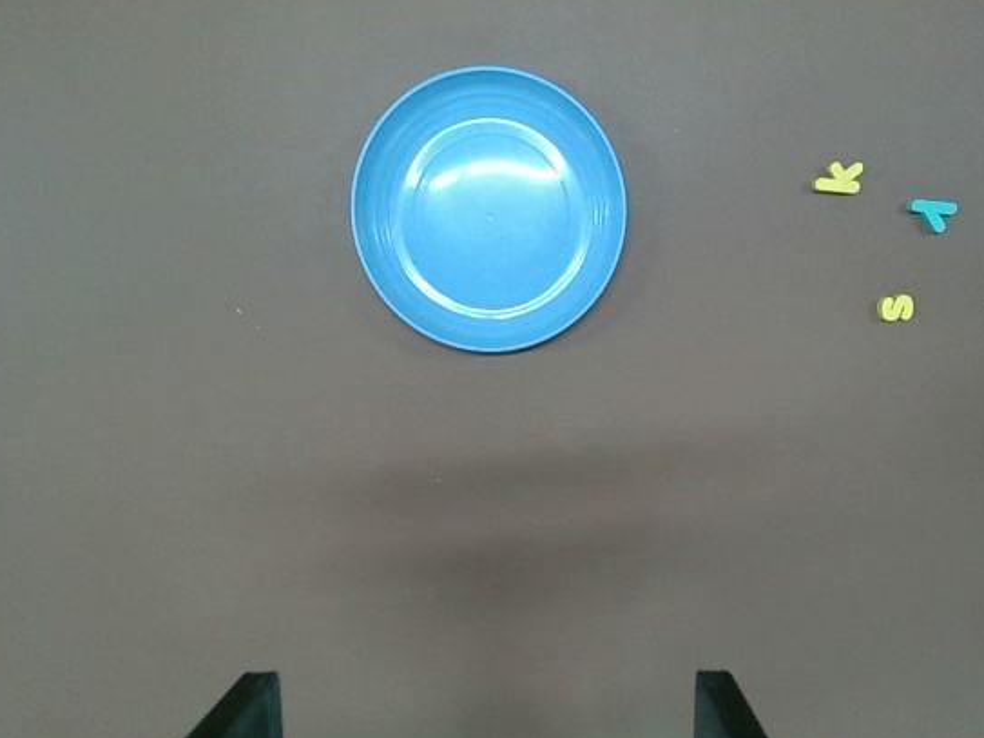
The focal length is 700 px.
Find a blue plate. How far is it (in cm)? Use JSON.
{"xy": [486, 185], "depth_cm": 51.2}
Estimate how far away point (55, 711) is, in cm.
59.7
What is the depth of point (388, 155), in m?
0.502
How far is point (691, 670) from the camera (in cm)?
59.8
